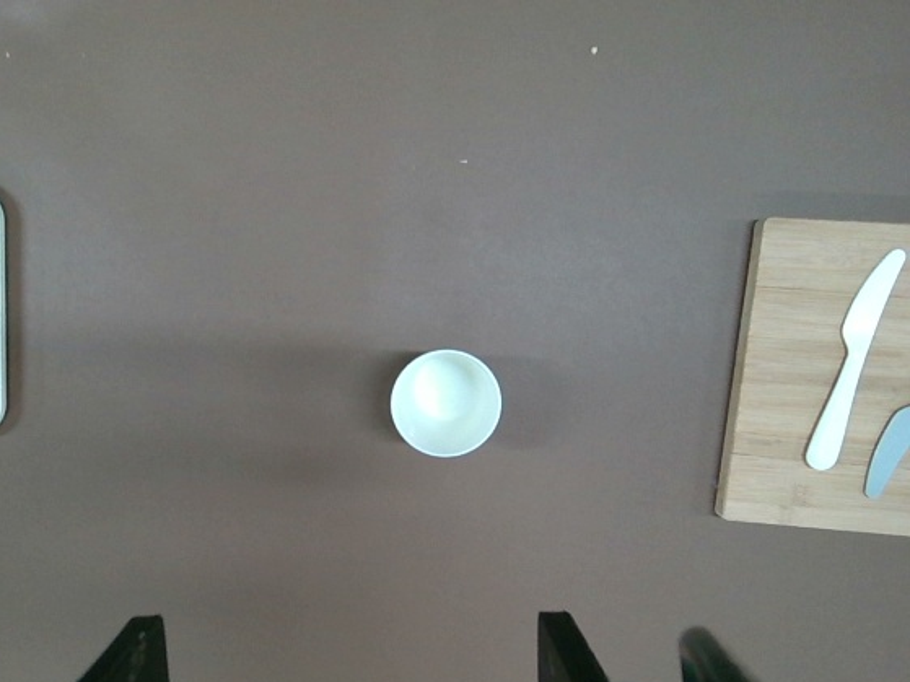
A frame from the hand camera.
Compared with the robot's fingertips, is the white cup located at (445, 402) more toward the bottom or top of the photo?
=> top
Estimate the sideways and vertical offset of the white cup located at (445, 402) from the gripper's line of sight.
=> right: 5.7 cm, then up: 1.1 cm
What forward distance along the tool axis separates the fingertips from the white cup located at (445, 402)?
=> 35.7 cm
